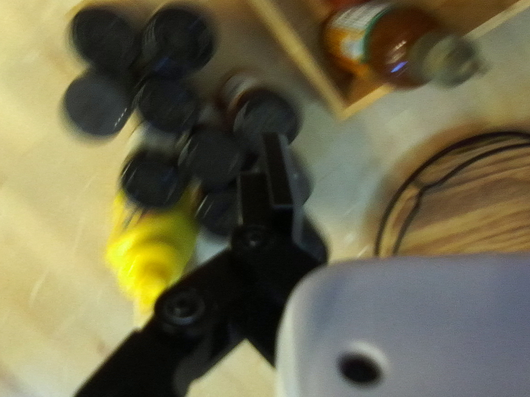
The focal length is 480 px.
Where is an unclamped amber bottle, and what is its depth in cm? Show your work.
Pixel: (388, 42)
Endpoints: (393, 85), (414, 7)
Apparent size = √((414 - 393)² + (85 - 7)²) = 81 px
True size ≈ 5.1 cm
Depth = focal length · true size / apparent size = 480 · 5.1 / 81 = 30.2 cm
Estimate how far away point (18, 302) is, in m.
0.46
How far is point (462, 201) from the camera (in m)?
0.46
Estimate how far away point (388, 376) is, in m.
0.06
